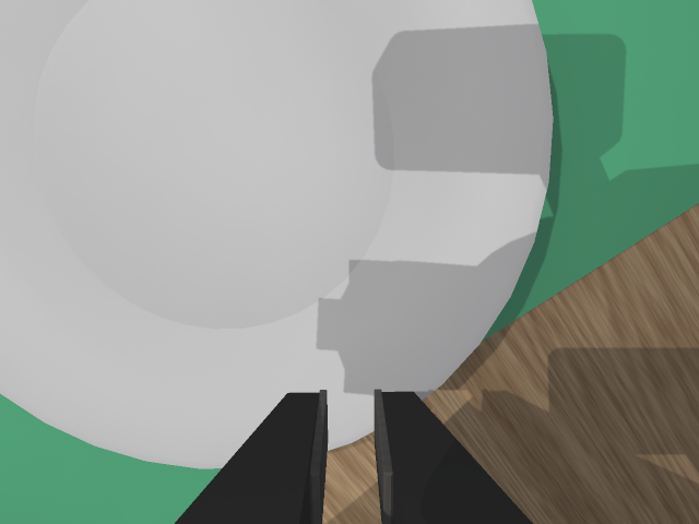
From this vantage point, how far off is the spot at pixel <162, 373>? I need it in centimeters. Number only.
18.0
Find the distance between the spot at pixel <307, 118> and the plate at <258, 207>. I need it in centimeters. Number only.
3.6
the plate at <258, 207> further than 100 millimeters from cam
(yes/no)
Yes
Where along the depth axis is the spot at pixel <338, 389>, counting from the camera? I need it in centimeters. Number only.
17.5
